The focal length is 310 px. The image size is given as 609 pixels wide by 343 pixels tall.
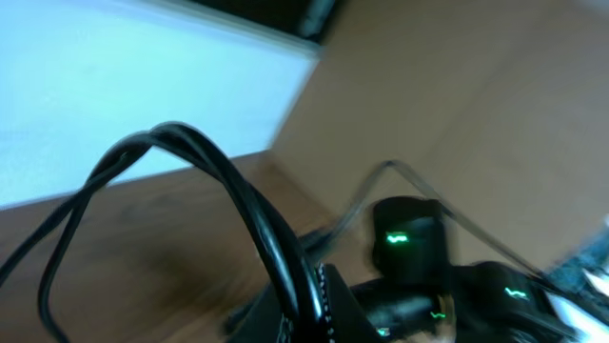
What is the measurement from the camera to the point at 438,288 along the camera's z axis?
0.26m

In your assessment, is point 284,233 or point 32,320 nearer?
point 284,233

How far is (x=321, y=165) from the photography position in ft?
3.32

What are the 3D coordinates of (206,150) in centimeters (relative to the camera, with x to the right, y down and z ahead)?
(-3.0, -0.6, 9.1)

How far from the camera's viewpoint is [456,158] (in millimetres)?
801

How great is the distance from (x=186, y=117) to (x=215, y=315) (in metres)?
0.41

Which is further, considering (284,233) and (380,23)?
(380,23)

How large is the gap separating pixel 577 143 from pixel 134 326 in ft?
3.04

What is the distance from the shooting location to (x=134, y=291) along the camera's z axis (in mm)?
500

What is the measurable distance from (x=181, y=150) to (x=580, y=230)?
90.5 cm

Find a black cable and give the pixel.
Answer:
(242, 206)

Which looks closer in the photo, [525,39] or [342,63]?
[525,39]

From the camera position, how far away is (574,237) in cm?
70.6

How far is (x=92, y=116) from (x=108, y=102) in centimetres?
3.4

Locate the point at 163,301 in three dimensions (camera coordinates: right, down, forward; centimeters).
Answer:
(-24.0, 21.5, 51.0)

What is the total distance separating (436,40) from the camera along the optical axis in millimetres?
773

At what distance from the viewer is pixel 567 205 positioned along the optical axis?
0.70 metres

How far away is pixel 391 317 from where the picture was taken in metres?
0.26
